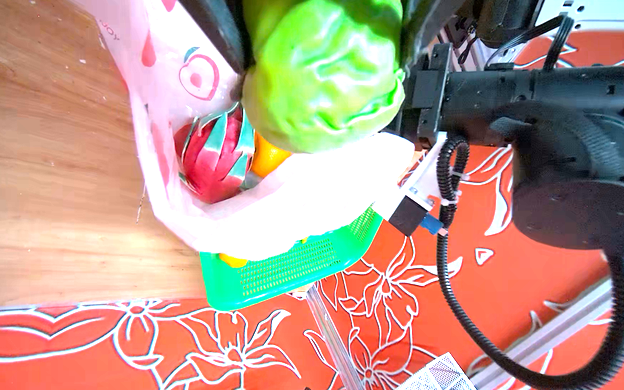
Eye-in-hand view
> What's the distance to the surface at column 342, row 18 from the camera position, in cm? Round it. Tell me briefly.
Close to 7cm.
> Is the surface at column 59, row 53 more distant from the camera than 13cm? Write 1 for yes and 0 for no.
1
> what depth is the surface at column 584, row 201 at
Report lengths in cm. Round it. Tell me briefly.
Roughly 12cm.
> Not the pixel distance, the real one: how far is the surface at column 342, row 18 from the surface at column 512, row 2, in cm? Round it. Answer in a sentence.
My estimate is 37cm.
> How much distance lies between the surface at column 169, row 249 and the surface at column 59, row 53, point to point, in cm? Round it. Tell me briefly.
Roughly 31cm.
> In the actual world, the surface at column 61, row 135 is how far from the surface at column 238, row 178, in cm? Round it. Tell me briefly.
Best guess: 20cm.
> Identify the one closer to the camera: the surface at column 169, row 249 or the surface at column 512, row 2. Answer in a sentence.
The closer one is the surface at column 512, row 2.
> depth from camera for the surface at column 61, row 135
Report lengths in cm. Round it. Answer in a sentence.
That's 29cm.
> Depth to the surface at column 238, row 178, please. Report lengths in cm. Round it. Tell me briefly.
Roughly 33cm.
